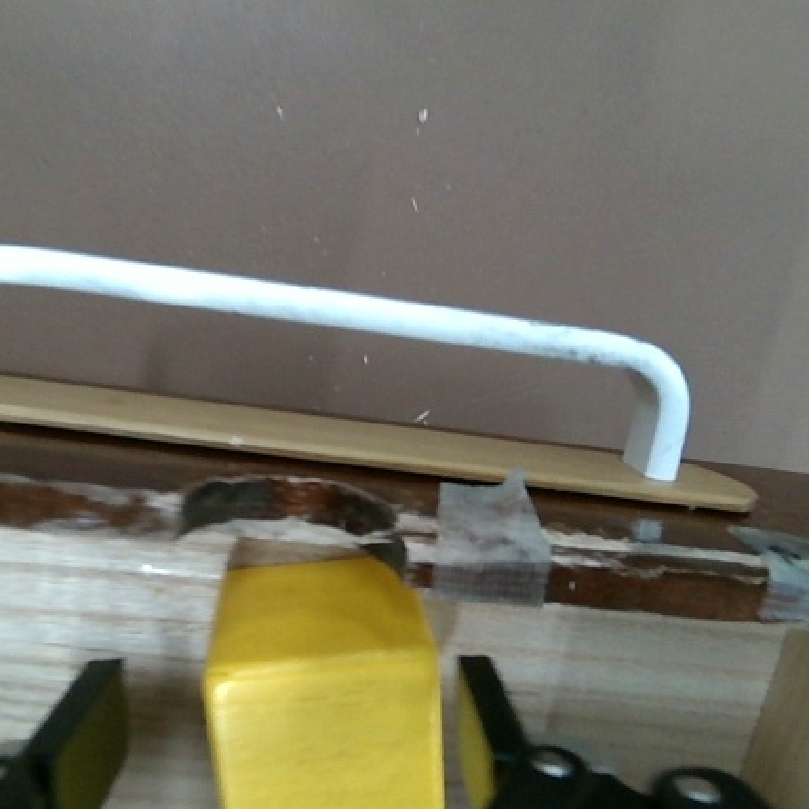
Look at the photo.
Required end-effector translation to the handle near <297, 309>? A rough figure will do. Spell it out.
Right: zero centimetres, up: eight centimetres, back: one centimetre.
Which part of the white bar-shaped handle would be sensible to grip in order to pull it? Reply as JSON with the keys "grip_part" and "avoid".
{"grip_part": "the long straight bar", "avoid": "the flat tan base strip"}
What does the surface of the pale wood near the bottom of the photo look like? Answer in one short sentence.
It has streaky, roughly horizontal grain lines.
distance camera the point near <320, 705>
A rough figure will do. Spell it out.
Fifteen centimetres.
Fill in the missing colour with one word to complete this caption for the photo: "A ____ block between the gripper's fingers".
Yellow
